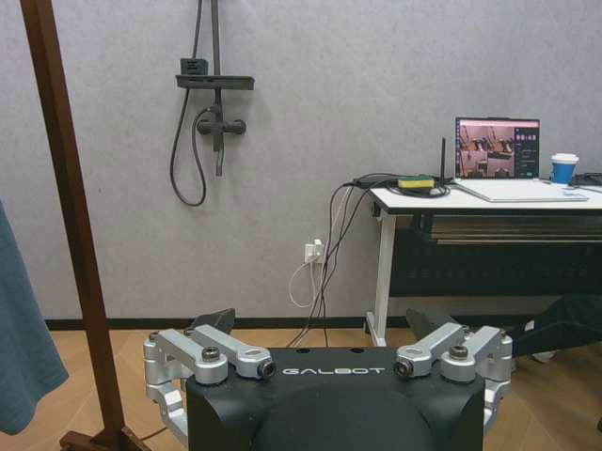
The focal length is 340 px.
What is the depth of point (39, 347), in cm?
48.6
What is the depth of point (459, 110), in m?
1.360
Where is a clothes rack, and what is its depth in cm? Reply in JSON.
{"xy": [71, 225], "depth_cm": 75.4}
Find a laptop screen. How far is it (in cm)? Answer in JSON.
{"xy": [497, 147], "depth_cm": 123.8}
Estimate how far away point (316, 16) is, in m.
1.233
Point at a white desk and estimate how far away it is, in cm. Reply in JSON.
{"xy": [428, 202], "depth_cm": 103.9}
